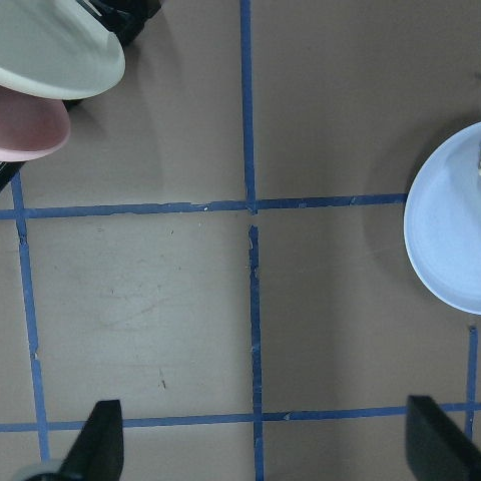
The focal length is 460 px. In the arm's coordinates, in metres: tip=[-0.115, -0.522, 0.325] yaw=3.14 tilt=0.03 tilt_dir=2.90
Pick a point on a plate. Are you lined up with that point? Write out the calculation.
Plate: at (461, 242)
Spot straight below the gripper: (229, 258)
Error right in the picture: about 0.245 m
Error up in the picture: about 0.012 m
Picture right, in the arm's axes = (cos(yaw), sin(yaw)) = (cos(3.14), sin(3.14)) = (-1.000, 0.002)
Picture up, in the arm's axes = (-sin(yaw), cos(yaw)) = (-0.002, -1.000)
Move = error right * picture right + error up * picture up = 0.245 * (-1.000, 0.002) + 0.012 * (-0.002, -1.000) = (-0.245, -0.012) m
Target = tip + move = (-0.115, -0.522) + (-0.245, -0.012) = (-0.360, -0.534) m
Distance to move = sqrt((-0.245)^2 + (-0.012)^2) = 0.245 m
Lined up (within 0.02 m)? 0.245 >= 0.02, so no
